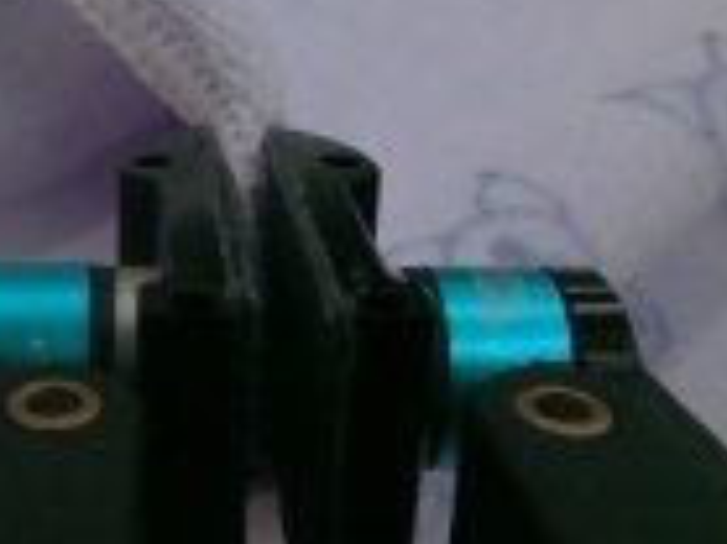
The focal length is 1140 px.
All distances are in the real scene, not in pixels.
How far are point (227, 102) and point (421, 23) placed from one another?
108mm

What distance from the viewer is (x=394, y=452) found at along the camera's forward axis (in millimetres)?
82

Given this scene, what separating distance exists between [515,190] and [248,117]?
0.073 m

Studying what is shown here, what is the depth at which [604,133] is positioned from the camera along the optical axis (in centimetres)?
18.7

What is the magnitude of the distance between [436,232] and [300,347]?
8.2 centimetres

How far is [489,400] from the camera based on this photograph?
0.077 meters

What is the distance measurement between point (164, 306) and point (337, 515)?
0.019 m

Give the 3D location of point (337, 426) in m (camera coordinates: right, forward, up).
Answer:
(-0.002, 0.081, -0.011)

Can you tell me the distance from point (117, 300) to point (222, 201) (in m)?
0.015

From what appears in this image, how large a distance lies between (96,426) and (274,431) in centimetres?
2.6

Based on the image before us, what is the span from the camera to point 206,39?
11.5 centimetres

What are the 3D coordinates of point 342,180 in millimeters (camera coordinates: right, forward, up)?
(-2, 96, 8)

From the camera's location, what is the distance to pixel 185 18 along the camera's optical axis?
0.381 feet

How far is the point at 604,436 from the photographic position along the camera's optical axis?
0.246 ft

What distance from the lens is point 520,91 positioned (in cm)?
19.8

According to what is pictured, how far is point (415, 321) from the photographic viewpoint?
80mm

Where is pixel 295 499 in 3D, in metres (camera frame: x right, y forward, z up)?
(-0.006, 0.090, -0.017)

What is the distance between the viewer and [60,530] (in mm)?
60
